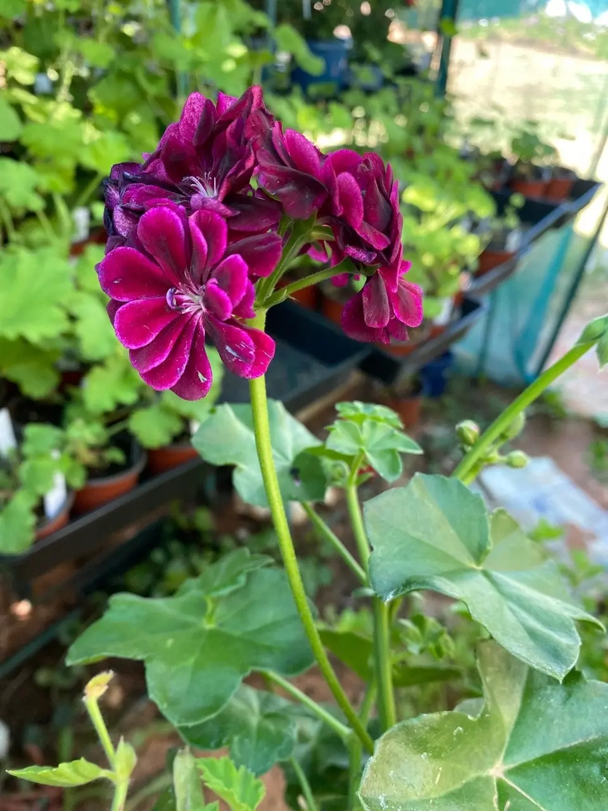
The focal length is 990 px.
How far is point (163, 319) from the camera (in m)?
0.24
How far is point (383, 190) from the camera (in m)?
0.25
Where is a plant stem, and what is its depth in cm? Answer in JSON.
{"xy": [289, 545], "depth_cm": 27.5}
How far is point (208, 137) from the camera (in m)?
0.25
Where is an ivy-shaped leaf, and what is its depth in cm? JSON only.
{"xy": [201, 642], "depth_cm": 32.4}
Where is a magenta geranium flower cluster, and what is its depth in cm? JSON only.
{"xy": [240, 240], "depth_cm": 24.1}
